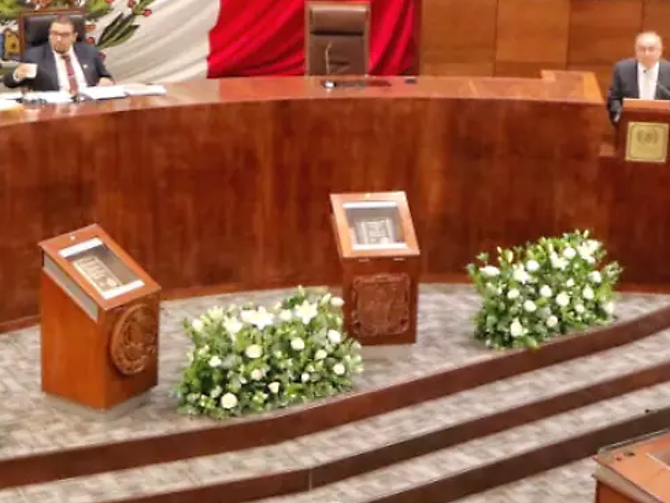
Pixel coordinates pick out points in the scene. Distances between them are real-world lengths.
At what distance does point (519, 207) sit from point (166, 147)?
1.95 meters

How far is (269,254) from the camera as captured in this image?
318 inches

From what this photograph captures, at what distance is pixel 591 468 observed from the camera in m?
6.95

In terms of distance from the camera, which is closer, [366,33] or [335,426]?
[335,426]

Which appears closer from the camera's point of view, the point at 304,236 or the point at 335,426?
the point at 335,426

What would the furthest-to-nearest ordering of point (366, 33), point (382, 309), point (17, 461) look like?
point (366, 33) > point (382, 309) > point (17, 461)

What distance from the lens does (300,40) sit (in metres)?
9.73

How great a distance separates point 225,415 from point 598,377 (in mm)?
1964

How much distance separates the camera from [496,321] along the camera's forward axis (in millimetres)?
7388

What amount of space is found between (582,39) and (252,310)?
388cm

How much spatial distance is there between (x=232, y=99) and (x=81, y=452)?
2391mm

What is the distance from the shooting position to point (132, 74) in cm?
928

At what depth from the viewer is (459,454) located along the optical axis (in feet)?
22.3

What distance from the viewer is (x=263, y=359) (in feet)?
21.6

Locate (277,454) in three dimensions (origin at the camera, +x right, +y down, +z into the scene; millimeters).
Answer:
(-245, 861, 6441)

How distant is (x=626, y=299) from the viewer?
8.07m

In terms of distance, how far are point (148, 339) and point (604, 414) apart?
2.25 metres

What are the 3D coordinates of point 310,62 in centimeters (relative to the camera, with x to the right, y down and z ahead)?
(-15, -113, 893)

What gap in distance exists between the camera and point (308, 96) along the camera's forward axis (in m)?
7.95

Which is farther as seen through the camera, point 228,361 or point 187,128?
point 187,128

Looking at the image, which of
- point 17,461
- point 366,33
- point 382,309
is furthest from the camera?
point 366,33

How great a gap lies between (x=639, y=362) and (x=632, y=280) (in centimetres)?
76

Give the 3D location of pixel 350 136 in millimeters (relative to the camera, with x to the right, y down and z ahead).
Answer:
(81, -616, 8029)
